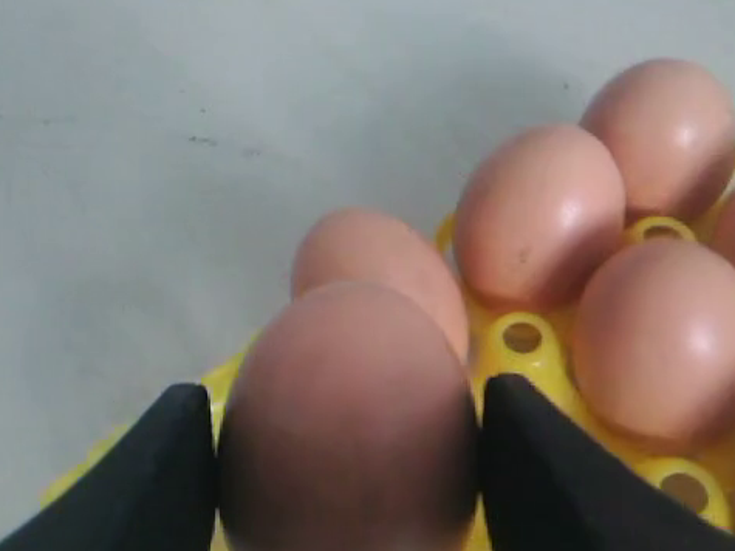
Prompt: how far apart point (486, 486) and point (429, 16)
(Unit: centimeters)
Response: 26.8 cm.

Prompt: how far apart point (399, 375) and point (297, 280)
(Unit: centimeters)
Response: 9.5 cm.

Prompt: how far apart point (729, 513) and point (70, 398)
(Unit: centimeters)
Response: 20.2 cm.

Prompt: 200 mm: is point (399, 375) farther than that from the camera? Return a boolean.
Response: False

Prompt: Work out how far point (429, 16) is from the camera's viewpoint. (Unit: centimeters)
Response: 34.0 cm.

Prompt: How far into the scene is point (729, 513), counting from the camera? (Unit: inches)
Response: 6.6 in.

